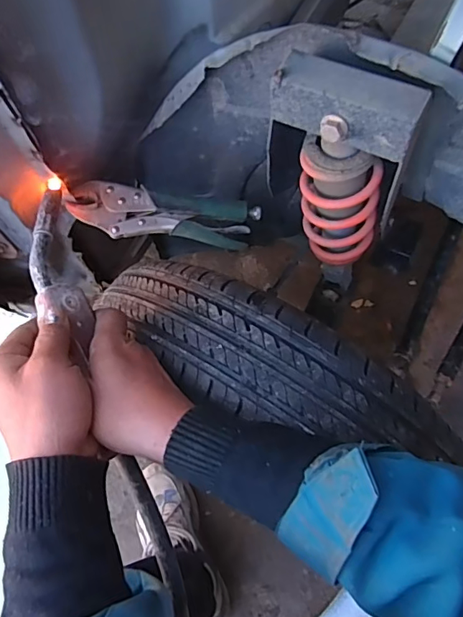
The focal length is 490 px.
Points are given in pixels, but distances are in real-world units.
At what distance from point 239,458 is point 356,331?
2.180 feet

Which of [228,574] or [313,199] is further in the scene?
[228,574]

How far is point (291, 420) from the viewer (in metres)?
0.41

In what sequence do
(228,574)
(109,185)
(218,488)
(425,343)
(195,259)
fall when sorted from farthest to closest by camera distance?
(195,259)
(425,343)
(228,574)
(109,185)
(218,488)

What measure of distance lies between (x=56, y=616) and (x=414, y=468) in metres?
0.24

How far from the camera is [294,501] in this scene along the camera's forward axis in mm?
334

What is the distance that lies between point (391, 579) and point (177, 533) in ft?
1.74

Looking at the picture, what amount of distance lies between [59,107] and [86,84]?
1.39 inches

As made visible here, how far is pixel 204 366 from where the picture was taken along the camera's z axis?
16.83 inches

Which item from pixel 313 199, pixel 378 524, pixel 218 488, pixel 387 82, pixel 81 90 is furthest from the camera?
pixel 313 199

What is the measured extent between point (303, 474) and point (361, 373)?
12.1 centimetres

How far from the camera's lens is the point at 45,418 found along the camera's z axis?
333 millimetres

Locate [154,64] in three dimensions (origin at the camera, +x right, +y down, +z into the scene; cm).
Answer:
(-9.0, -28.2, 56.6)

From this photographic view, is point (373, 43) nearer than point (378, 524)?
No

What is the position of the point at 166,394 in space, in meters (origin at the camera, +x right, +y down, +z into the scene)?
(-0.050, 0.066, 0.378)

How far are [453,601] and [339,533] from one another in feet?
0.25

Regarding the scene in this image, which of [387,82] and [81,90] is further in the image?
[81,90]

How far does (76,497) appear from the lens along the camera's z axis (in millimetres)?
331

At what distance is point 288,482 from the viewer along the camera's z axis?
33.7 centimetres

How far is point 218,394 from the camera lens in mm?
418

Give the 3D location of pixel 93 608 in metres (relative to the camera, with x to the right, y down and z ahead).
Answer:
(-0.086, 0.188, 0.305)

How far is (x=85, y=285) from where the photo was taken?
735mm

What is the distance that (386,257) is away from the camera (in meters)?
0.78
